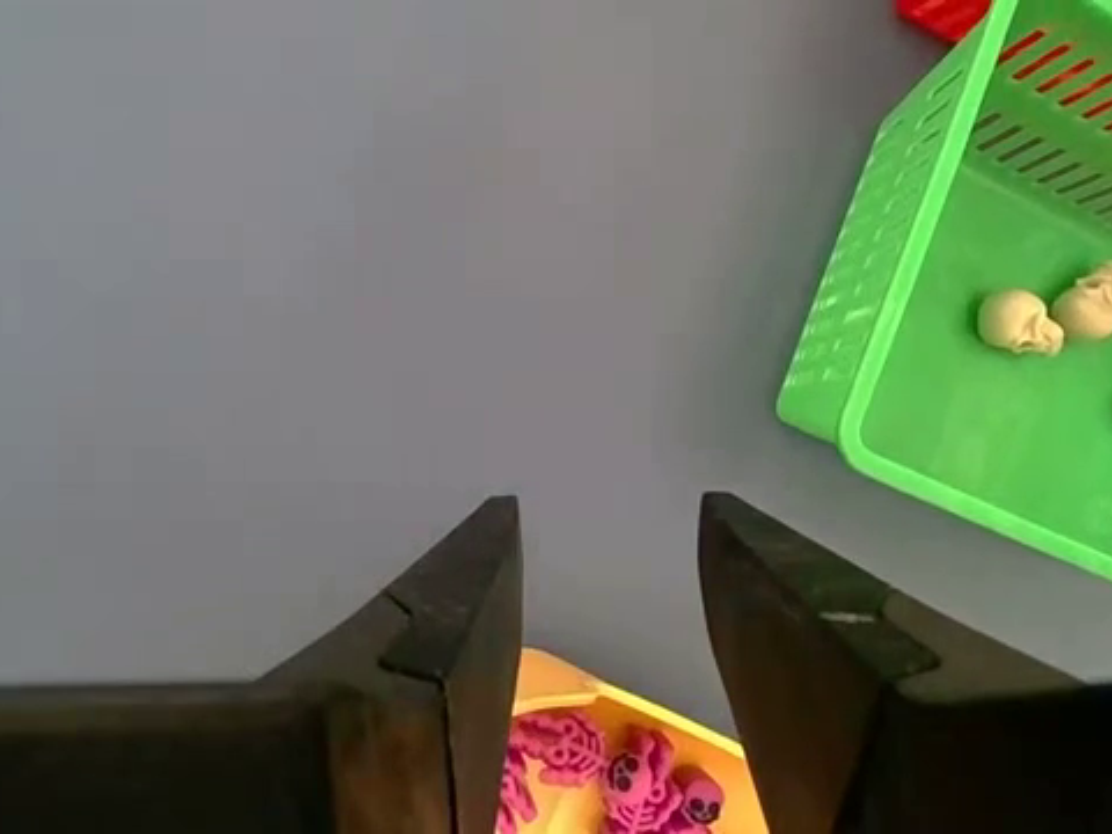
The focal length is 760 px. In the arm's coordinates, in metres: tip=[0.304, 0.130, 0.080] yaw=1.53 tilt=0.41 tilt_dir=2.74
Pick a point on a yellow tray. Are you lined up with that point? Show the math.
Yellow tray: at (587, 693)
Spot straight below the gripper: (525, 500)
Error right in the image ≈ 0.007 m
Error up in the image ≈ -0.036 m
Image right, in the arm's axes = (cos(yaw), sin(yaw)) = (cos(1.53), sin(1.53)) = (0.041, 0.999)
Image up, in the arm's axes = (-sin(yaw), cos(yaw)) = (-0.999, 0.041)
Move = error right * image right + error up * image up = 0.007 * (0.041, 0.999) + (-0.036) * (-0.999, 0.041) = (0.036, 0.006) m
Target = tip + move = (0.304, 0.130) + (0.036, 0.006) = (0.340, 0.136) m
Distance to move = sqrt(0.036^2 + 0.006^2) = 0.036 m
Lined up (within 0.02 m)? 0.036 >= 0.02, so no
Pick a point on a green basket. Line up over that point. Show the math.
Green basket: at (888, 302)
Spot straight below the gripper: (525, 500)
Error right in the image ≈ 0.065 m
Error up in the image ≈ 0.043 m
Image right, in the arm's axes = (cos(yaw), sin(yaw)) = (cos(1.53), sin(1.53)) = (0.041, 0.999)
Image up, in the arm's axes = (-sin(yaw), cos(yaw)) = (-0.999, 0.041)
Move = error right * image right + error up * image up = 0.065 * (0.041, 0.999) + 0.043 * (-0.999, 0.041) = (-0.040, 0.067) m
Target = tip + move = (0.304, 0.130) + (-0.040, 0.067) = (0.264, 0.197) m
Distance to move = sqrt((-0.040)^2 + 0.067^2) = 0.078 m
Already lined up (within 0.02 m)? 0.078 >= 0.02, so no
